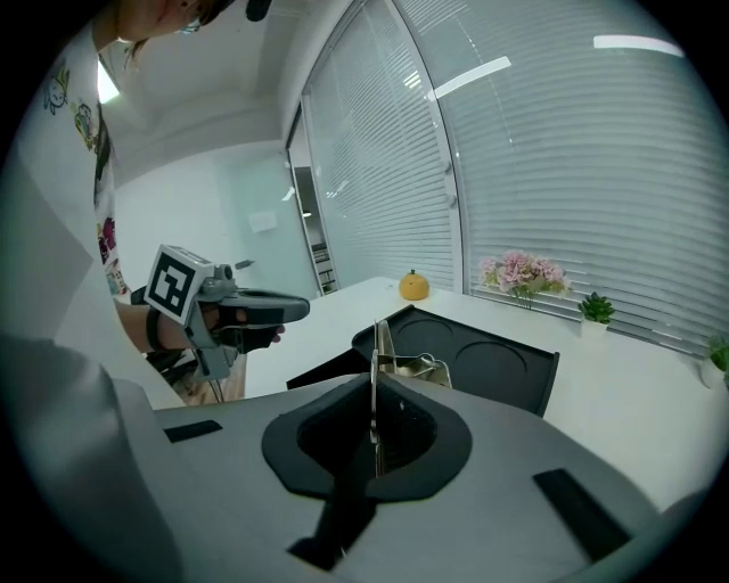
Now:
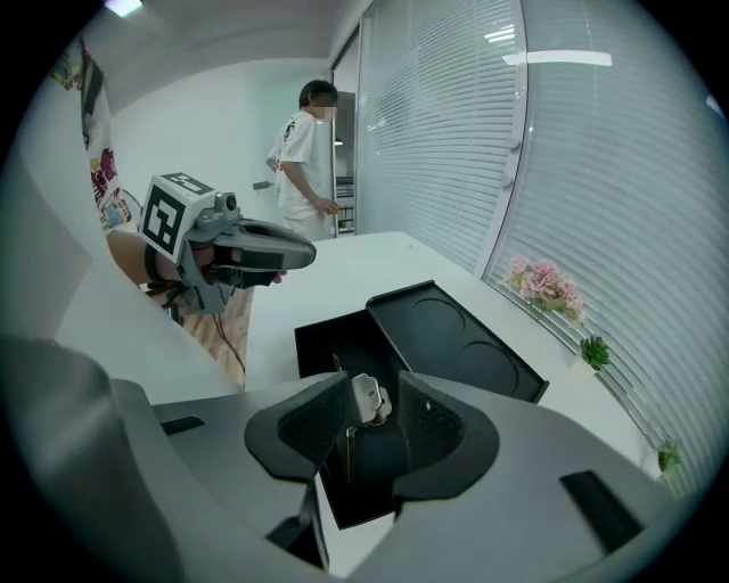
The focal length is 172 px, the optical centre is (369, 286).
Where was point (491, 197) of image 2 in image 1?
[444, 219]
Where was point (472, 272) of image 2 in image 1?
[452, 290]
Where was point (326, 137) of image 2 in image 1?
[294, 211]
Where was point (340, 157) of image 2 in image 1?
[311, 227]
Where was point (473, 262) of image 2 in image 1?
[450, 281]
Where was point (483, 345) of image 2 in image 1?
[478, 345]
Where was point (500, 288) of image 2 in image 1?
[482, 294]
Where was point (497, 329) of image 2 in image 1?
[492, 329]
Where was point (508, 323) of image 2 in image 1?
[501, 321]
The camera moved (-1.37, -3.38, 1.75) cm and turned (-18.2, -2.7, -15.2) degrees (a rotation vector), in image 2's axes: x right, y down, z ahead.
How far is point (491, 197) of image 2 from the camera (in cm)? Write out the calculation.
Same point in image 1: (444, 219)
Lens distortion: too large to triangulate
Depth ≈ 36.9 cm
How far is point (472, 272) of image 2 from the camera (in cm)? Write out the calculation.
Same point in image 1: (452, 290)
Lens distortion: too large to triangulate
Depth ≈ 49.1 cm
